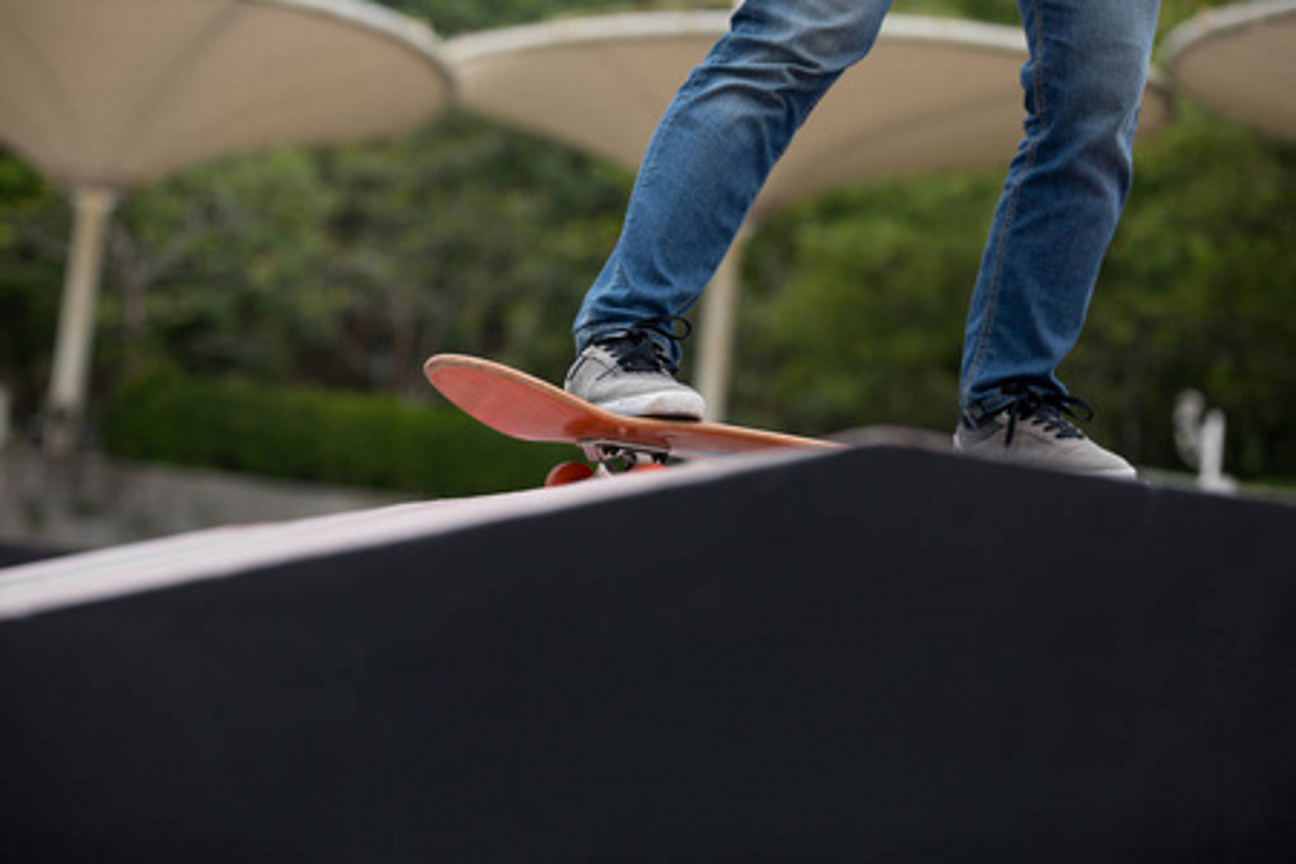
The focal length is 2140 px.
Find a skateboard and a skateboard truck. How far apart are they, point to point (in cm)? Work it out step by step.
Skateboard: at (588, 421), depth ≈ 329.7 cm
Skateboard truck: at (623, 456), depth ≈ 350.2 cm
Difference in the image plane ≈ 7.5 cm
Depth difference = 350.2 − 329.7 = 20.5 cm
Distance = √(difference in the image plane² + depth difference²) = √(7.5² + 20.5²) = 21.8 cm
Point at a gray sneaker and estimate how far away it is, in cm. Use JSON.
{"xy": [1041, 439], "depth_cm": 325.4}
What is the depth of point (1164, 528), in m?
2.29
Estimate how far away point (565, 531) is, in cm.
214.6
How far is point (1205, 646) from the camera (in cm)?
229.8
